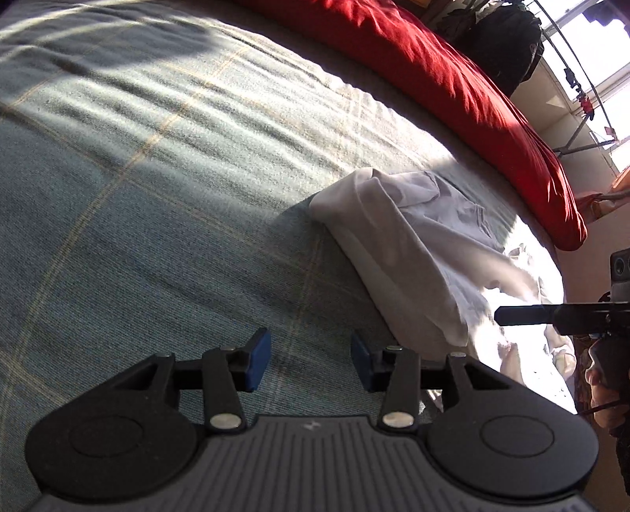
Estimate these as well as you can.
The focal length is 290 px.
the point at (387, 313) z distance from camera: 23.3 centimeters
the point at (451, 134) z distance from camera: 51.0 centimeters
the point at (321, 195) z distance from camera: 24.0 centimeters
